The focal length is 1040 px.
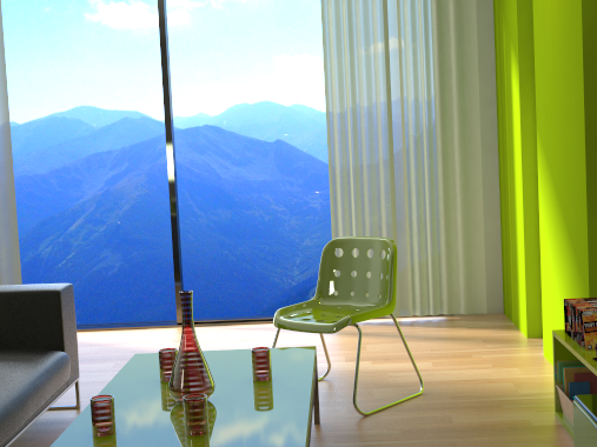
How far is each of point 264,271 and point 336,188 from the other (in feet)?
21.4

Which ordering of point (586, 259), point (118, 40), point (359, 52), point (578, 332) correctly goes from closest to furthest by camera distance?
point (578, 332) < point (586, 259) < point (359, 52) < point (118, 40)

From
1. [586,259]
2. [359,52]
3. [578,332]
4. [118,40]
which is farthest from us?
[118,40]

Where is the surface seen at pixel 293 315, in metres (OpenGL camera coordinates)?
(-0.02, -0.45, -5.04)

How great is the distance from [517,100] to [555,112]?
1.07 metres

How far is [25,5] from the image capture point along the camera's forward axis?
12723mm

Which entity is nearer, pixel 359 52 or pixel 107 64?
pixel 359 52

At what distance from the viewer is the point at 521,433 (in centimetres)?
433

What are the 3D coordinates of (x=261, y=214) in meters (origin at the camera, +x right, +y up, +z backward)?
(-0.47, 0.11, -13.37)

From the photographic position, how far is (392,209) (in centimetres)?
697

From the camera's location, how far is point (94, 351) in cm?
653

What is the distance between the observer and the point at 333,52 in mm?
6888

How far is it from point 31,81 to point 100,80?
2.76ft

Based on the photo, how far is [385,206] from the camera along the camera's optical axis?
22.8 feet

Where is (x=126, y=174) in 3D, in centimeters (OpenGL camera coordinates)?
(-217, 62, -1321)

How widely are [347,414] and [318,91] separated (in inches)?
347

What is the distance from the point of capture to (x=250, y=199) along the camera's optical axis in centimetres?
1336

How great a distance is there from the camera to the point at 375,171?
6973 mm

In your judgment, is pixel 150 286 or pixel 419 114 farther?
pixel 150 286

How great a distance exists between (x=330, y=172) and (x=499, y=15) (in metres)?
1.49

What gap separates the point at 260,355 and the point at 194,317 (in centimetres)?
955

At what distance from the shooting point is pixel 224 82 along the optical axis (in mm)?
13231

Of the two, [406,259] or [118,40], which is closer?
[406,259]
